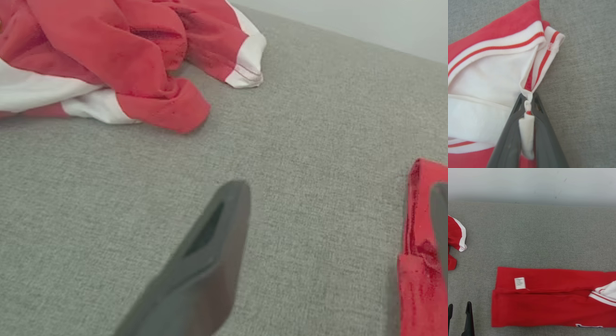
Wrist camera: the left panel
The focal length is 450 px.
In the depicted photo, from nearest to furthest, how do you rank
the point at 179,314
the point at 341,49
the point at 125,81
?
the point at 179,314, the point at 125,81, the point at 341,49

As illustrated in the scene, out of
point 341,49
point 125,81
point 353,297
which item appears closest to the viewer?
point 353,297

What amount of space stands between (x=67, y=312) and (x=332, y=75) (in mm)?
244

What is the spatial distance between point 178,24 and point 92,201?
13.4cm

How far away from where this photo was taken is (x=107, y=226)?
21.5cm

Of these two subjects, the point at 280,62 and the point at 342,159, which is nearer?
the point at 342,159

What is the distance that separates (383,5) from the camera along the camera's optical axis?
570mm

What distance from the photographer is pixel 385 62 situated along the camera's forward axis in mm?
379

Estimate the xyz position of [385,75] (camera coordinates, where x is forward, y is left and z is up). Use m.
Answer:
(0.352, -0.133, 0.078)

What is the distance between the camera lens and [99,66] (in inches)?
9.87

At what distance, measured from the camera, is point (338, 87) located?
323mm

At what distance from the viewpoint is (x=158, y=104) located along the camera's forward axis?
251 mm

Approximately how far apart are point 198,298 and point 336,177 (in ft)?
0.59

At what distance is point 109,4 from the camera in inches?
10.64

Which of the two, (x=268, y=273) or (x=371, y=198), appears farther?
(x=371, y=198)

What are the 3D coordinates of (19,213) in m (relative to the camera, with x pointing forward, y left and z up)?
(0.221, 0.089, -0.020)

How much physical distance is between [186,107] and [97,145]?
1.97 inches

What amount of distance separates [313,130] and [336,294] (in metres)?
0.12

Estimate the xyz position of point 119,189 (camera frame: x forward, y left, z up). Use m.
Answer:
(0.231, 0.048, -0.011)

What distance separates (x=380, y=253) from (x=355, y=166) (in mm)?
62

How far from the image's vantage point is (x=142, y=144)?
255mm

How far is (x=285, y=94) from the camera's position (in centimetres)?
30.4

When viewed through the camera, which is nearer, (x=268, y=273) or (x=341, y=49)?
(x=268, y=273)
